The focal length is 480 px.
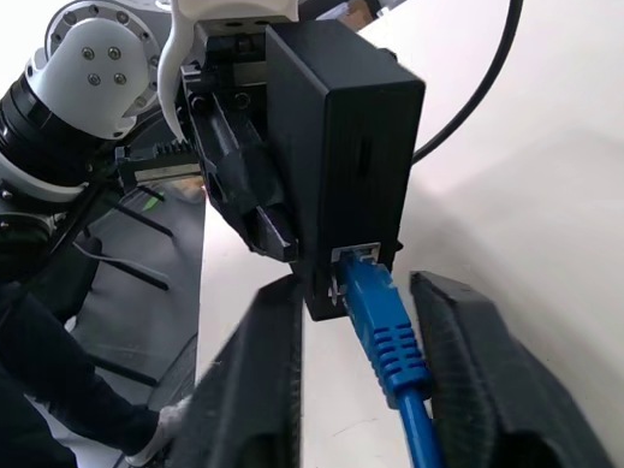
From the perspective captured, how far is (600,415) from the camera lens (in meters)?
0.165

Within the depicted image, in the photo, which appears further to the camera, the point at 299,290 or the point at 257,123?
the point at 257,123

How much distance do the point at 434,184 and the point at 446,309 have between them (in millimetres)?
238

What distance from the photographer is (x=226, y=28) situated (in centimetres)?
16.9

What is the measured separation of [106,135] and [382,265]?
0.189 m

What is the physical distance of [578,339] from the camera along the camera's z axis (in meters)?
0.189

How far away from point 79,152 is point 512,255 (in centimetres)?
22.8

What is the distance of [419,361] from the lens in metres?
0.083

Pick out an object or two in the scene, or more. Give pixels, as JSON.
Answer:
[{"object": "blue Ethernet cable", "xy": [394, 355]}]

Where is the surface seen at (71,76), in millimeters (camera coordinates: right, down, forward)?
(-111, -73, 219)

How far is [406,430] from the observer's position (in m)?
0.075

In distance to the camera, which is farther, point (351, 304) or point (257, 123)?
point (257, 123)

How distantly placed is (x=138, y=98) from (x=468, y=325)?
0.692 ft

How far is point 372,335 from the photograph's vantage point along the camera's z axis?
0.296 ft

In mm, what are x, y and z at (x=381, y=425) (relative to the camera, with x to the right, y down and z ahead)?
(30, 83, 204)

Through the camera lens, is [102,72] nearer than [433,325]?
No

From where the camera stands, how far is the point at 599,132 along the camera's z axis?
0.871 ft

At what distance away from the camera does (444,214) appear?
0.281 meters
